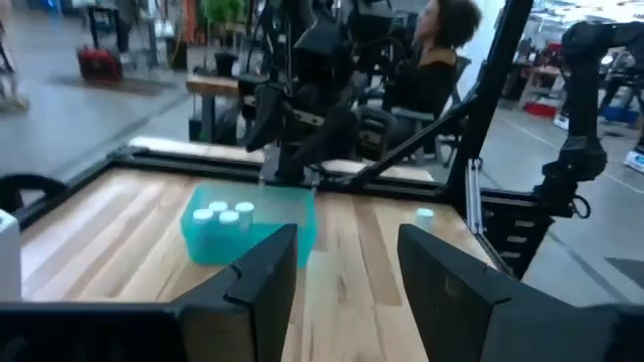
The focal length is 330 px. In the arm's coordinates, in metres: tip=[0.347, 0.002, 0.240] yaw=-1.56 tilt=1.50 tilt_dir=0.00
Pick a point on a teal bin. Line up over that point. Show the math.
Teal bin: at (247, 226)
Going straight down, the gripper lands: below the image
Gap right in the image ≈ -0.096 m
Gap up in the image ≈ 0.297 m
Image right, in the arm's axes = (cos(yaw), sin(yaw)) = (cos(-1.56), sin(-1.56)) = (0.011, -1.000)
Image up, in the arm's axes = (-sin(yaw), cos(yaw)) = (1.000, 0.011)
Move = gap right × image right + gap up × image up = -0.096 × (0.011, -1.000) + 0.297 × (1.000, 0.011) = (0.296, 0.099) m
Target = tip + move = (0.347, 0.002) + (0.296, 0.099) = (0.643, 0.101) m
Length of the move = √(0.296² + 0.099²) = 0.312 m
Lined up before moving (within 0.02 m)? 0.312 ≥ 0.02, so no
